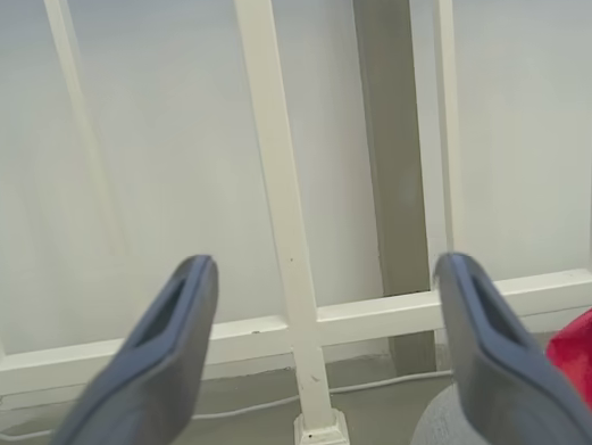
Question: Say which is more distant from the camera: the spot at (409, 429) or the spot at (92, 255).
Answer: spot at (92, 255)

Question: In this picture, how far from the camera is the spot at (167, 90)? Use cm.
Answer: 86.6

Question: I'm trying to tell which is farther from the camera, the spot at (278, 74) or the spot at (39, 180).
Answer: spot at (39, 180)

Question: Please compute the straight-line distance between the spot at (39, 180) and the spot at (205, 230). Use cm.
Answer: 27.6

